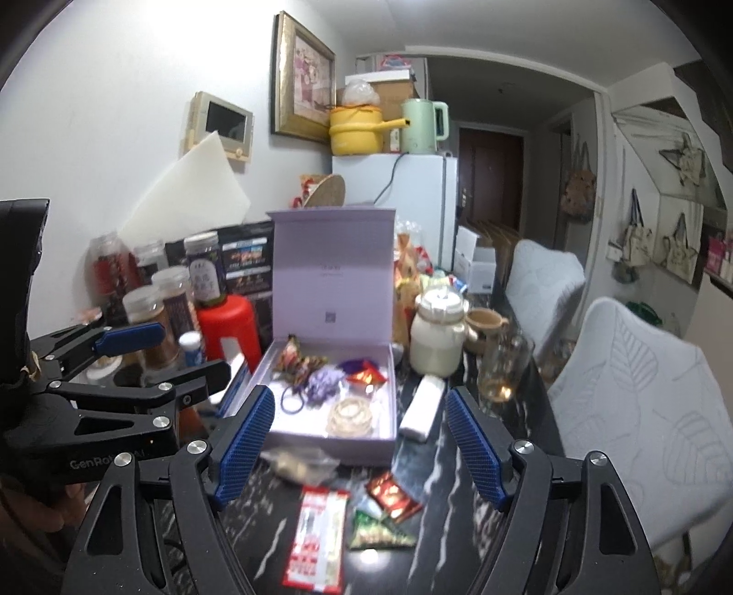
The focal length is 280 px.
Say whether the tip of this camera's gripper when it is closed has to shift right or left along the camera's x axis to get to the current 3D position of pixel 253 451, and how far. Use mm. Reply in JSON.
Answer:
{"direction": "left", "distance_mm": 42}

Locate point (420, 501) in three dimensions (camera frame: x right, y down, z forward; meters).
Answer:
(0.073, 0.230, 0.283)

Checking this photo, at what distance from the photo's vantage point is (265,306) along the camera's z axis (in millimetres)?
525

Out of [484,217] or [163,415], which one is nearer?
[163,415]

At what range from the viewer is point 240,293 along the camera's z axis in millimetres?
495

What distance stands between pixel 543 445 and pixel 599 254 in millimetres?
1777

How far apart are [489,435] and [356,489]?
11.32 inches

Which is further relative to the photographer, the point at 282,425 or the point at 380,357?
the point at 380,357

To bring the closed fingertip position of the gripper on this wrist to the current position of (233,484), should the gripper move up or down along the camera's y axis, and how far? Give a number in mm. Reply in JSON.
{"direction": "down", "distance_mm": 19}

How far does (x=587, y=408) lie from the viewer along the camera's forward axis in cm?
34.9

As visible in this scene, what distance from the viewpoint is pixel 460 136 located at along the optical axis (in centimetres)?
309.9

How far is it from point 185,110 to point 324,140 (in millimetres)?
720

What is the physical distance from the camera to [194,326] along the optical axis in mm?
372

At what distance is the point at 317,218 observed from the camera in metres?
0.483

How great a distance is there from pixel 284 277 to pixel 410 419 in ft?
1.079

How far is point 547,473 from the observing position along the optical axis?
0.201ft

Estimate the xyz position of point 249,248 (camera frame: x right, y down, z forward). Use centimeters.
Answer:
(-20.7, -12.1, 49.1)

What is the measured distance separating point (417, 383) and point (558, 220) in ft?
9.792

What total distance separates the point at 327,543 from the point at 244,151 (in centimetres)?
83.8

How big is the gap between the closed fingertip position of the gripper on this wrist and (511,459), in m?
0.075

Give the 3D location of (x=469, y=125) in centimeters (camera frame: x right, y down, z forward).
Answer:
(145.7, -251.3, 297.0)

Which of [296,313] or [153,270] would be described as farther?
[296,313]

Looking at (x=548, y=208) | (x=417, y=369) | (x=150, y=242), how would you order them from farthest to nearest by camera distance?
(x=548, y=208)
(x=417, y=369)
(x=150, y=242)

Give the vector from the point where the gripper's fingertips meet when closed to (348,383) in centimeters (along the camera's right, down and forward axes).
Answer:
(-2.0, 7.9, 31.9)

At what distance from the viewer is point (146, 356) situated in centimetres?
30.1

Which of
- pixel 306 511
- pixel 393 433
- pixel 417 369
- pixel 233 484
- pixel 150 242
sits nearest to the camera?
pixel 233 484

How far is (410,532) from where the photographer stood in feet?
0.802
